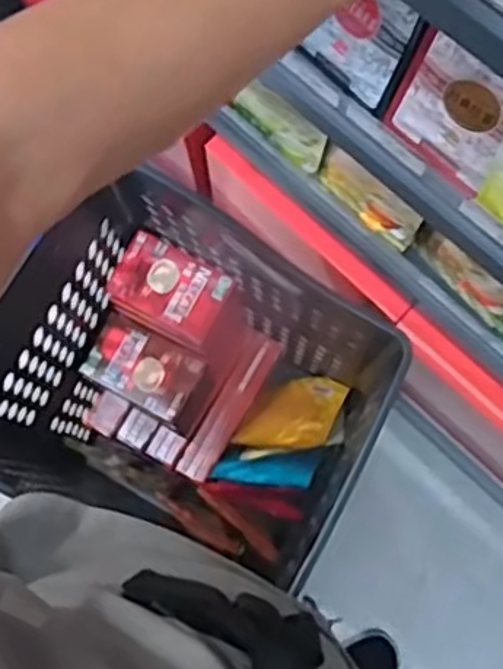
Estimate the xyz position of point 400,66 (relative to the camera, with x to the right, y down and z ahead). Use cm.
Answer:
(14.0, -25.4, 76.4)

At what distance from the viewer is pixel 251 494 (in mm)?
1224

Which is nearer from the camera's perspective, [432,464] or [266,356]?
[266,356]

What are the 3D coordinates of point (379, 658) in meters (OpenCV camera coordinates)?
(0.209, 0.519, 1.439)

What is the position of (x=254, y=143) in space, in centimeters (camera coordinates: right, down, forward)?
(0.4, -25.5, 108.8)

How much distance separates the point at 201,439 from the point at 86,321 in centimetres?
27.6

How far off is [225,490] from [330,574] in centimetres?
34.6

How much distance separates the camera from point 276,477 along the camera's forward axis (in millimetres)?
1228

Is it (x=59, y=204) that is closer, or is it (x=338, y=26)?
(x=59, y=204)

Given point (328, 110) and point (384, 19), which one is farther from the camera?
point (328, 110)

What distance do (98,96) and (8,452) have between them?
811 millimetres

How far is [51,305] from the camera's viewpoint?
104.1 centimetres

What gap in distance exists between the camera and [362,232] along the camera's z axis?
108.7 cm

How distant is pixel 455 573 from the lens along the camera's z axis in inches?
56.73

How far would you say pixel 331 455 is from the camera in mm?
1238

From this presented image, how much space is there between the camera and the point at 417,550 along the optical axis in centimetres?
146.5

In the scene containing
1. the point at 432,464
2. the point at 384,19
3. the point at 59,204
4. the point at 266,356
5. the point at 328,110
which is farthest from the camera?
the point at 432,464

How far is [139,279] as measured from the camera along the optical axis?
3.755 ft

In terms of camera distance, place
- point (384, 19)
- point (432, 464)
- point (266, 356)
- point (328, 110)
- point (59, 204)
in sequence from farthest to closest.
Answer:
point (432, 464), point (266, 356), point (328, 110), point (384, 19), point (59, 204)

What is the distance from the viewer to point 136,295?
114.2 centimetres

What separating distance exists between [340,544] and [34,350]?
0.689 m

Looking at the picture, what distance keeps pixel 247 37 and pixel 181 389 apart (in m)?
0.830

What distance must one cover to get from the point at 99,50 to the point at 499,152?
470 millimetres
